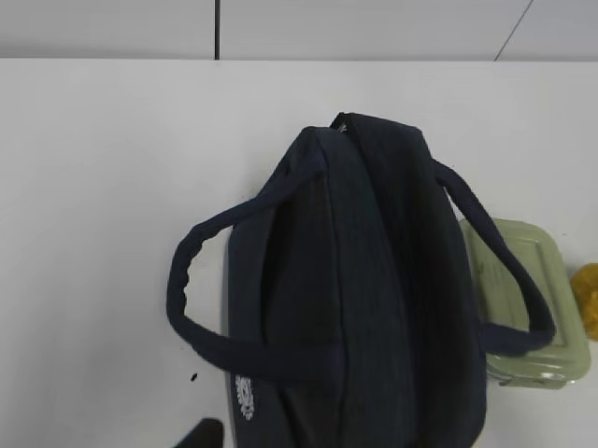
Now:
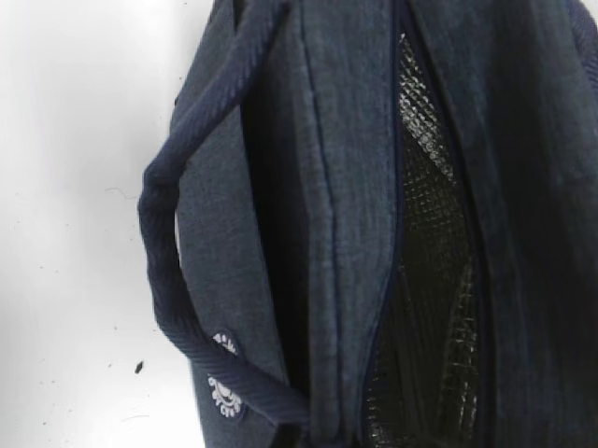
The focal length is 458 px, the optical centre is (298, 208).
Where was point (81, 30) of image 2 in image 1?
[190, 160]
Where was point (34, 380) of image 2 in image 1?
[117, 376]
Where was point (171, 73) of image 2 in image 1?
[241, 189]
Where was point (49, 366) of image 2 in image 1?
[129, 367]
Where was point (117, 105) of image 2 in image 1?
[204, 204]
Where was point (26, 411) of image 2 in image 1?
[107, 397]
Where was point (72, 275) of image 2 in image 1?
[156, 308]
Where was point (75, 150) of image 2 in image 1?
[173, 229]
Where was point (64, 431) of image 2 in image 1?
[130, 417]
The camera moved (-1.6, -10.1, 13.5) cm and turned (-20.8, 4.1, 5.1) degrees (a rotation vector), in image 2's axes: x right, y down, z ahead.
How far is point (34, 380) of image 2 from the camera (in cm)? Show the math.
In image 1: (117, 376)
Lens distortion: small
Without the rotation = (117, 376) rotated by (20.8, -4.1, -5.1) degrees = (100, 221)
Shift in y = 221 − 380 = -159 px
Pixels from centre = 221 − 208 = 13 px
Depth = (focal length × move down − pixels from centre × move ahead) / shift = (458 × (-10.1) − 13 × 13.5) / (-159) = (-4625.8 − 175.5) / (-159) = -4801.3 / (-159) = 30.2 cm
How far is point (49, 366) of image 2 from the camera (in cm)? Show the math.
In image 1: (129, 367)
Lens distortion: small
Without the rotation = (129, 367) rotated by (20.8, -4.1, -5.1) degrees = (109, 212)
Shift in y = 212 − 366 = -154 px
Pixels from centre = 212 − 208 = 4 px
Depth = (focal length × move down − pixels from centre × move ahead) / shift = (458 × (-10.1) − 4 × 13.5) / (-154) = (-4625.8 − 54) / (-154) = -4679.8 / (-154) = 30.4 cm
